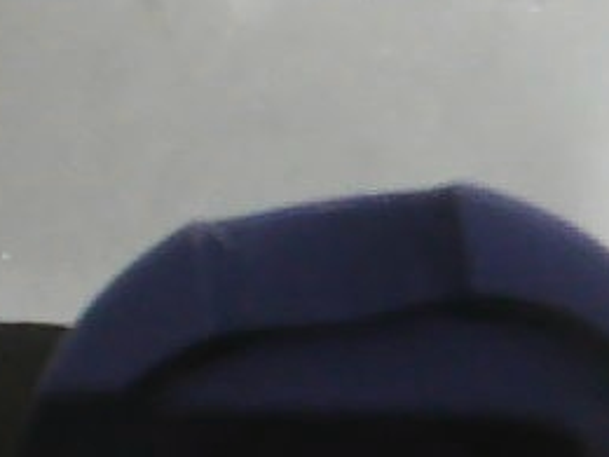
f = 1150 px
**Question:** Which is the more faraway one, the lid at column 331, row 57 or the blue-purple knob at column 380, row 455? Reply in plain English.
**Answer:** Comparing the lid at column 331, row 57 with the blue-purple knob at column 380, row 455, the object at greater depth is the lid.

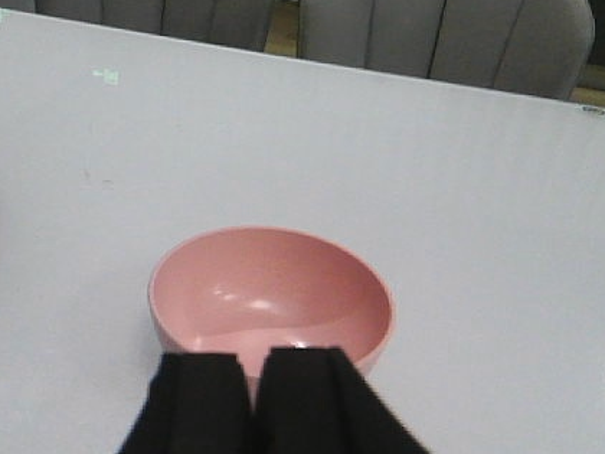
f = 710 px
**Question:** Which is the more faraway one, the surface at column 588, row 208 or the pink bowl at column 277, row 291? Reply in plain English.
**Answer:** Comparing the surface at column 588, row 208 with the pink bowl at column 277, row 291, the object at greater depth is the surface at column 588, row 208.

